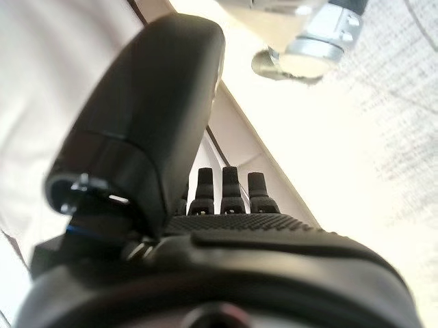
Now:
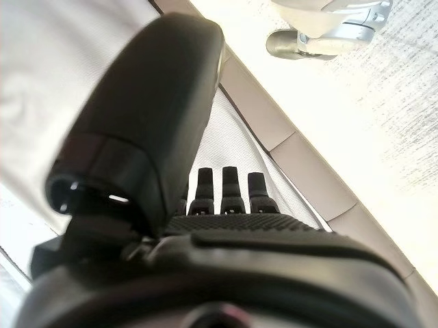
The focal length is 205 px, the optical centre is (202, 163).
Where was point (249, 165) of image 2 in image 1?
hidden
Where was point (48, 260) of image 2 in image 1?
on the gripper
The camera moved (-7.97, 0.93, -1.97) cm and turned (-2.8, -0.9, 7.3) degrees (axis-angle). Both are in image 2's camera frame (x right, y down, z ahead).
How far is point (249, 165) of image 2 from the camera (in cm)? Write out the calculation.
In image 1: hidden, so can't triangulate
Estimated depth: about 43.4 cm
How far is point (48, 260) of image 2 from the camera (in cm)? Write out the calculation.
In image 1: it moves with the camera, so can't triangulate
Estimated depth: about 5.3 cm
